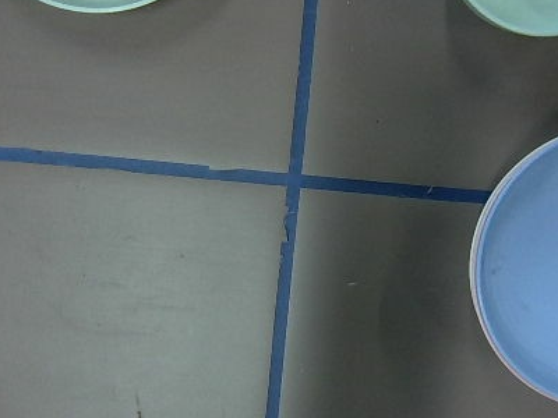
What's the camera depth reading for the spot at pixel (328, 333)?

496 mm

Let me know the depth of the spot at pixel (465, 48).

477 mm

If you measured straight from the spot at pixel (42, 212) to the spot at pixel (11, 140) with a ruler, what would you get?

58 mm

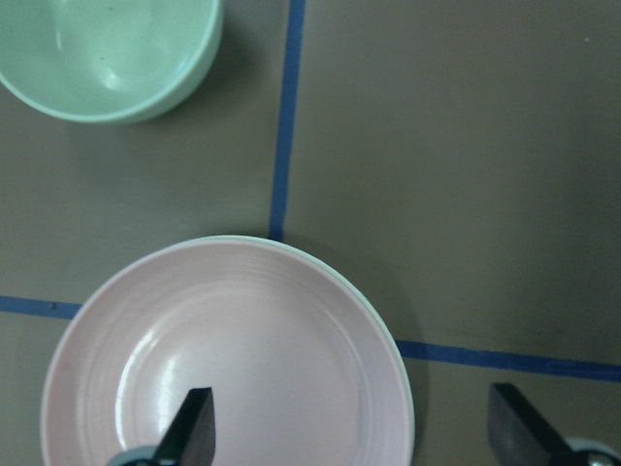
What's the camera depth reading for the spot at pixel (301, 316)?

271 mm

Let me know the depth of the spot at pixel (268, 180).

283 mm

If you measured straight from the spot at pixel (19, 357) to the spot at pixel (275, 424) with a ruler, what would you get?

172 mm

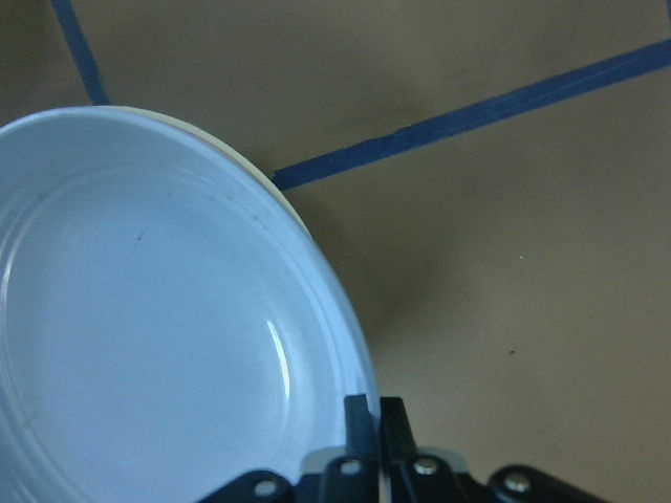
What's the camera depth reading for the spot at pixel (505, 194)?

212 mm

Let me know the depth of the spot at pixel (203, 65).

221 mm

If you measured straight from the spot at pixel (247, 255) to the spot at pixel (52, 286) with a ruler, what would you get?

87 mm

